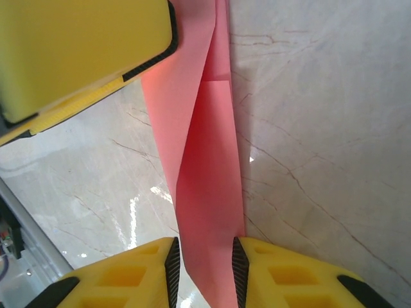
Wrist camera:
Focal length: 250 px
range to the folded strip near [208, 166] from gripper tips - 31 millimeters
